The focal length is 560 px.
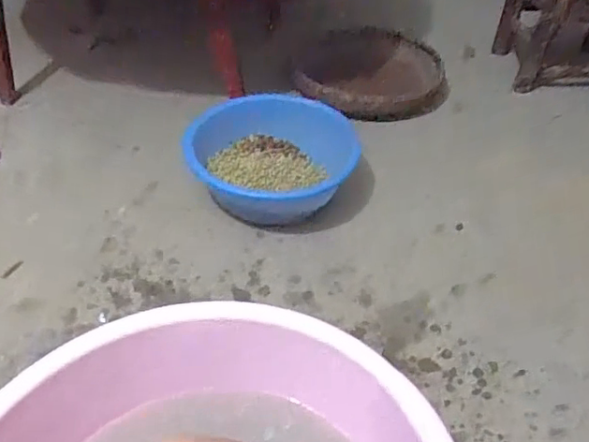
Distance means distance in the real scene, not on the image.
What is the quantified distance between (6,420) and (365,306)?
584mm

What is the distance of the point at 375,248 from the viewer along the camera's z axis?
1118mm

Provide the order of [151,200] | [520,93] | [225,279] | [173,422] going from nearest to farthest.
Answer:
[173,422], [225,279], [151,200], [520,93]

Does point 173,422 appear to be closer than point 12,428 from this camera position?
No

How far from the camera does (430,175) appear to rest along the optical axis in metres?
1.237

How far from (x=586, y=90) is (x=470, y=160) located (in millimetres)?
530

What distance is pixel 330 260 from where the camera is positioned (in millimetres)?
1090

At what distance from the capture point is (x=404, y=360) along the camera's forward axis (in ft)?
3.061

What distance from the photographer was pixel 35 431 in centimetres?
67.8

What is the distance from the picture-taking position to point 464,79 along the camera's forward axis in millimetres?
1682

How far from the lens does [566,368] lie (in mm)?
919

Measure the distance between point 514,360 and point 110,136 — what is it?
3.278 feet

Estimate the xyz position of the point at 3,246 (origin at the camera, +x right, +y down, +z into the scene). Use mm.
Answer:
(-559, 49, 1094)

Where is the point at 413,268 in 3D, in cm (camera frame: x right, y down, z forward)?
(22.8, 9.1, 106.8)

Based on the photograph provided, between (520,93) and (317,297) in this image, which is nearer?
(317,297)

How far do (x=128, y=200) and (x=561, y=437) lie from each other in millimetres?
914

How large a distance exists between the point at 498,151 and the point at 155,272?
2.606 feet

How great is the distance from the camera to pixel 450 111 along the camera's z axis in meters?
1.419

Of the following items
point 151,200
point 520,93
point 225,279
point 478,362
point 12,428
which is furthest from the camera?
point 520,93

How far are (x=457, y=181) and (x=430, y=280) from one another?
0.910ft

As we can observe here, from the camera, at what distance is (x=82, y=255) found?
3.573 ft

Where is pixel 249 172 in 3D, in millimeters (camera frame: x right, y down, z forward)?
(-91, -99, 1149)

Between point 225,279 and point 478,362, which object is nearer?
point 478,362
